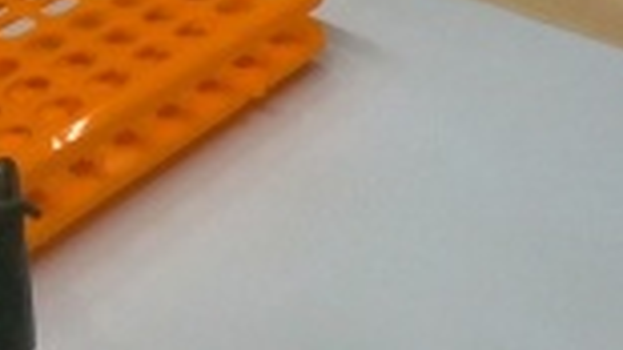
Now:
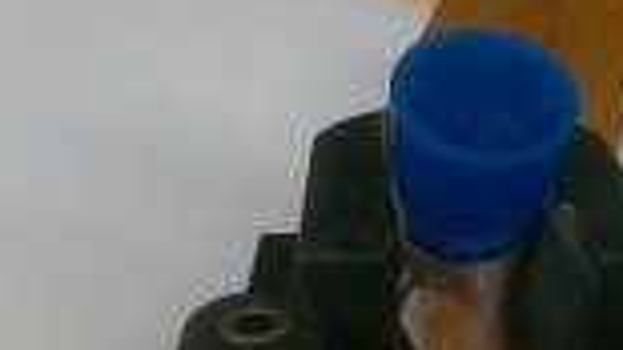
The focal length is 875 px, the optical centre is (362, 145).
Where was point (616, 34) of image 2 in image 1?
out of view
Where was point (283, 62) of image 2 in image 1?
out of view
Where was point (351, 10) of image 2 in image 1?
out of view
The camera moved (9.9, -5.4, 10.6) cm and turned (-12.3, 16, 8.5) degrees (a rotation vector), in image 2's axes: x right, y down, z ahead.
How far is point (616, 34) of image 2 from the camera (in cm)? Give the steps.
Match in image 1: out of view, so can't triangulate
Estimated depth ≈ 14.4 cm
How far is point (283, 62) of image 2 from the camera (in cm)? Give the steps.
Match in image 1: out of view, so can't triangulate
Estimated depth ≈ 25.3 cm
